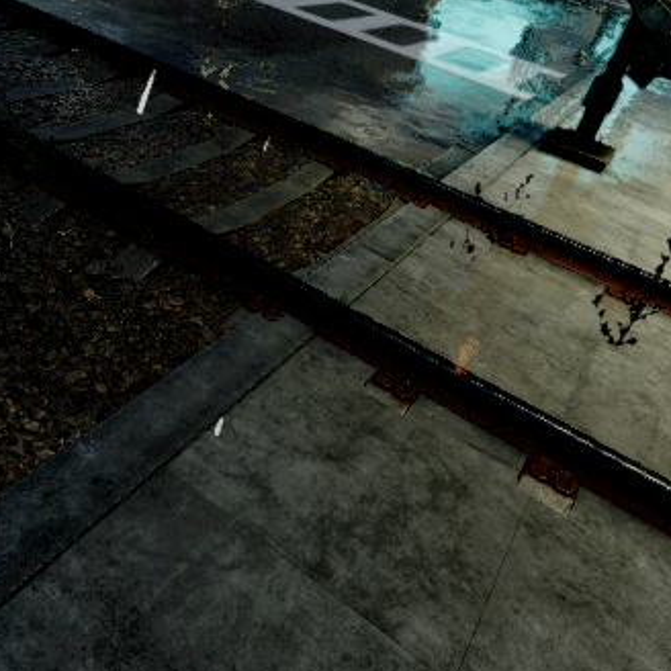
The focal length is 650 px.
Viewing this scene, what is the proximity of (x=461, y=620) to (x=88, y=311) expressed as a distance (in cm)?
221

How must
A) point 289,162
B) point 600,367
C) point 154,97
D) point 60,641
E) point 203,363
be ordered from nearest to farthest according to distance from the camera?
point 60,641
point 203,363
point 600,367
point 289,162
point 154,97

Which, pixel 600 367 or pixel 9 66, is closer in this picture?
pixel 600 367

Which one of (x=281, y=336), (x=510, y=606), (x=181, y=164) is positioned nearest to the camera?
(x=510, y=606)

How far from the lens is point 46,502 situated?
234cm

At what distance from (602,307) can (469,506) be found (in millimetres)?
2267

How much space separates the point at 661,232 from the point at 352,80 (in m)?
4.33

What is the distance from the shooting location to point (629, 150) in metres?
7.82

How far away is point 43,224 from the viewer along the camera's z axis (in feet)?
12.4

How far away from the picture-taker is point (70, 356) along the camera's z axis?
3110 millimetres

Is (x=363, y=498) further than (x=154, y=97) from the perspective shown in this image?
No

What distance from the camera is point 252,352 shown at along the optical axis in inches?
128

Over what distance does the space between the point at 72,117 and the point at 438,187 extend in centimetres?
302

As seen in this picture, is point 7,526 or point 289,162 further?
point 289,162

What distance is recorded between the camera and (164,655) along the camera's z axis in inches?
82.8

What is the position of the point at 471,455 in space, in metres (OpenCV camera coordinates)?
(0.61, 0.53, 3.14)

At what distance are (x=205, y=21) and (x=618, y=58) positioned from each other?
5.68 m

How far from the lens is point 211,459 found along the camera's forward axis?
8.90 ft

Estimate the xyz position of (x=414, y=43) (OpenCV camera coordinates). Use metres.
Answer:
(1.35, -5.10, 11.02)

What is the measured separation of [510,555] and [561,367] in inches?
57.0

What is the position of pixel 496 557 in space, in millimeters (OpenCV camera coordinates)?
(612, 847, 2741)

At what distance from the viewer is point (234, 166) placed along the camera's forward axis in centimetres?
502

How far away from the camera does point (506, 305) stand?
4275 millimetres
